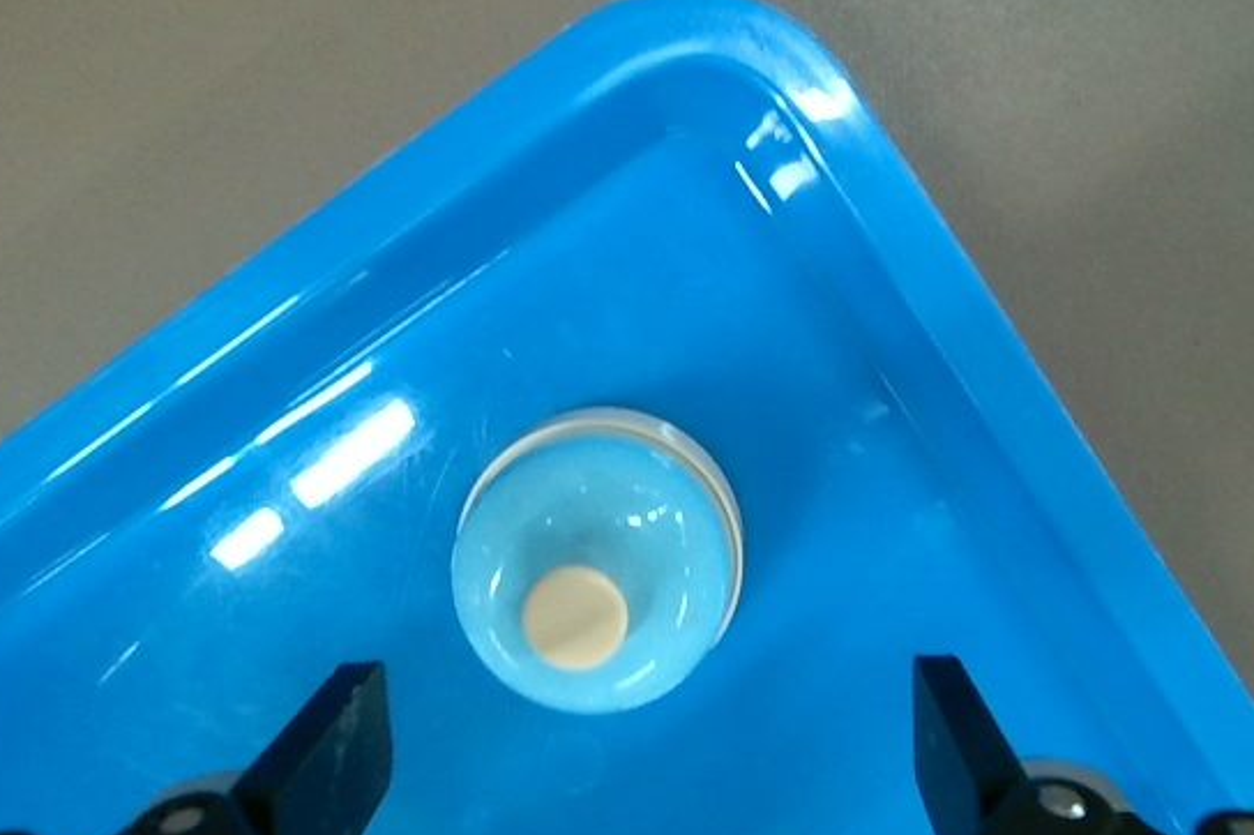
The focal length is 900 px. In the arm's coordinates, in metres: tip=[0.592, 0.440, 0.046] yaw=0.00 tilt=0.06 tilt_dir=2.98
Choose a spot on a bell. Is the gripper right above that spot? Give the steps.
Bell: pixel (595, 573)
Spot straight below the gripper: (654, 654)
Offset right in the image ≈ -0.010 m
Offset up in the image ≈ 0.018 m
Image right, in the arm's axes = (cos(yaw), sin(yaw)) = (cos(0.00), sin(0.00)) = (1.000, 0.000)
Image up, in the arm's axes = (-sin(yaw), cos(yaw)) = (0.000, 1.000)
Move = offset right × image right + offset up × image up = -0.010 × (1.000, 0.000) + 0.018 × (0.000, 1.000) = (-0.010, 0.018) m
Goal = tip + move = (0.592, 0.440) + (-0.010, 0.018) = (0.582, 0.458) m
Length of the move = √((-0.010)² + 0.018²) = 0.021 m
Lined up (within 0.02 m)? 0.021 ≥ 0.02, so no
